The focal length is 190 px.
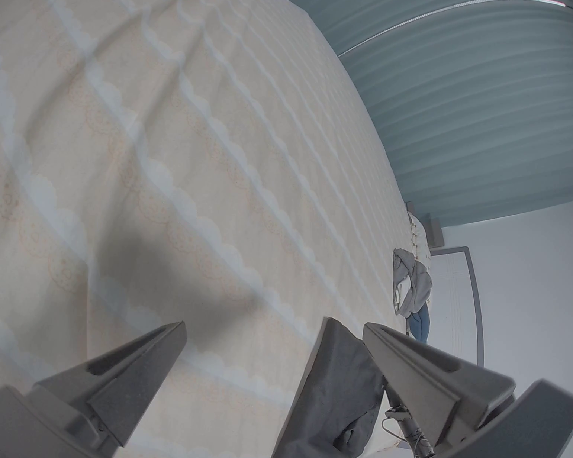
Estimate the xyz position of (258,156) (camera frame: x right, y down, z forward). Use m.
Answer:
(-0.029, -0.077, 0.196)

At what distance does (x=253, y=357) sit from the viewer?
0.15 meters

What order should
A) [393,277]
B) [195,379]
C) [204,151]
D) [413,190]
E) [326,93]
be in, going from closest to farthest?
1. [195,379]
2. [204,151]
3. [326,93]
4. [393,277]
5. [413,190]

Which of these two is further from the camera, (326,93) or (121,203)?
(326,93)

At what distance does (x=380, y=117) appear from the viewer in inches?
47.05

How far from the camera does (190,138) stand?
0.452 ft

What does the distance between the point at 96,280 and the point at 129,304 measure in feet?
0.08

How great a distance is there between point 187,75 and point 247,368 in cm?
27.2

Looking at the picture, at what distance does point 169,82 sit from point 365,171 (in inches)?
20.56

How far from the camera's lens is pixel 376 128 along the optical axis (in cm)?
125.7

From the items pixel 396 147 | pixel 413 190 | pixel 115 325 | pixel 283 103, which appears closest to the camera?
pixel 115 325

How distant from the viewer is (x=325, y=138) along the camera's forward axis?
13.74 inches

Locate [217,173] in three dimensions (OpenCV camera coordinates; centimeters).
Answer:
(-5.8, -4.7, 15.4)

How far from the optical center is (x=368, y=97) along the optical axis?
113.1 centimetres

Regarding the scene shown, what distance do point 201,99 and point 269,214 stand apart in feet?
0.43

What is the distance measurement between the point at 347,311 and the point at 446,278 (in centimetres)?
149.5

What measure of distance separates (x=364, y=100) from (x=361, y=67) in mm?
226

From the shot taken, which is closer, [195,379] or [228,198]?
[195,379]

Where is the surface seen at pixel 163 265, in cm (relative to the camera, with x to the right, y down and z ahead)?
(-7.9, 2.4, 10.8)

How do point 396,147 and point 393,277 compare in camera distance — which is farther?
point 396,147

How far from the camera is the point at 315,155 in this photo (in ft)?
0.98

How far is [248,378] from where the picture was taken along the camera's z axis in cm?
13.7

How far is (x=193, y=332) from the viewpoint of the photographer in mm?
113
